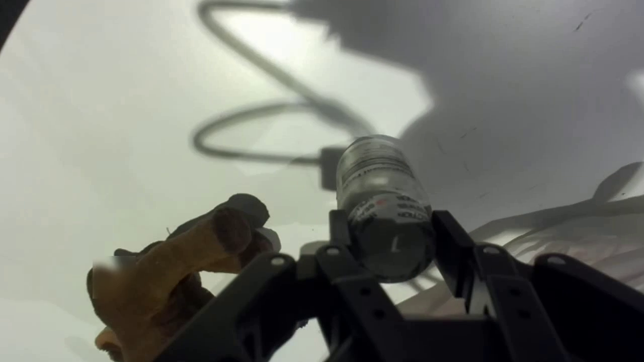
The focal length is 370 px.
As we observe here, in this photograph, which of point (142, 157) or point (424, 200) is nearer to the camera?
point (424, 200)

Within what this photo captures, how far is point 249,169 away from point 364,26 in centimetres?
11.2

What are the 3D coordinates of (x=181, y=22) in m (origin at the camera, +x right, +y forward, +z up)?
(-0.080, 0.209, 0.091)

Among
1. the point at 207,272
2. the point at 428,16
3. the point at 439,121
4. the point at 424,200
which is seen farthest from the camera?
the point at 207,272

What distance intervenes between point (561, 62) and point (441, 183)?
3.82 inches

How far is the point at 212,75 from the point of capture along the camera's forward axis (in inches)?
8.68

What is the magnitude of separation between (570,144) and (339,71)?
0.153m

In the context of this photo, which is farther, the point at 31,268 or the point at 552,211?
the point at 31,268

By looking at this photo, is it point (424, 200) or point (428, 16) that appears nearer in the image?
point (424, 200)

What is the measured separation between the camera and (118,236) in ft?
0.878

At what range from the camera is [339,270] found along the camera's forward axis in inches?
4.50

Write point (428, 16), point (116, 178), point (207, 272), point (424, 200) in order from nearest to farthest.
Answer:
1. point (424, 200)
2. point (428, 16)
3. point (116, 178)
4. point (207, 272)

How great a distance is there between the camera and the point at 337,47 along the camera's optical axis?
212 mm

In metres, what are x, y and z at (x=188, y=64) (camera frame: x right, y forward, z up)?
(-0.080, 0.218, 0.070)

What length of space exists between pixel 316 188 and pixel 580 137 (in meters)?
0.169

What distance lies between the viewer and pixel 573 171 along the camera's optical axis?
0.239 metres

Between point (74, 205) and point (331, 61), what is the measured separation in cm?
20.3

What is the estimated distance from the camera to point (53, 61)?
0.219 metres

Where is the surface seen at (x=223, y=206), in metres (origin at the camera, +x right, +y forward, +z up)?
(-0.063, 0.232, -0.015)

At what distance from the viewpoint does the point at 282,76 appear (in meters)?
0.220

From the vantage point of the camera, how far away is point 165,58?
0.217 metres

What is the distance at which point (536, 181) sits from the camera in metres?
0.243

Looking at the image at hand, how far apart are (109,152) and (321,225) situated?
0.487ft
